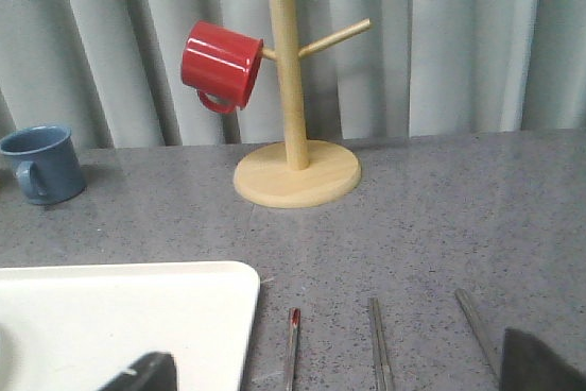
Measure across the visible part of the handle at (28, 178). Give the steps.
True size ≈ 4.2 cm
Edges: (21, 161), (36, 198)
Apparent size = √((36 - 21)² + (198 - 161)²) = 40 px
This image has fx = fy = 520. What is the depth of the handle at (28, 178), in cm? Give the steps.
Depth = focal length · true size / apparent size = 520 · 4.2 / 40 = 54.6 cm
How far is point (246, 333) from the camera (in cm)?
39.5
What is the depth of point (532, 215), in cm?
52.5
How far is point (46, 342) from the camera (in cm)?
41.0
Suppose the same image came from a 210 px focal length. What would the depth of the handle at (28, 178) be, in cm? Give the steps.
Depth = focal length · true size / apparent size = 210 · 4.2 / 40 = 22.1 cm
